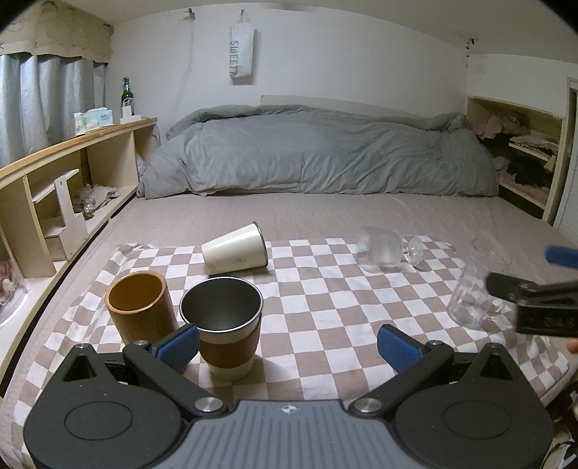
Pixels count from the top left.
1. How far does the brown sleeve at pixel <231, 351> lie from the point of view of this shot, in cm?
25.2
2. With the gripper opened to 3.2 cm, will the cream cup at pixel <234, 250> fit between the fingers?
No
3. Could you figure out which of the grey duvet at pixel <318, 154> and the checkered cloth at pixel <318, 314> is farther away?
grey duvet
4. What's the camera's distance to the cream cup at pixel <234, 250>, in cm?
44.3
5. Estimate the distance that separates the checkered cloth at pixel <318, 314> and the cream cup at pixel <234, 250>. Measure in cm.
17.3
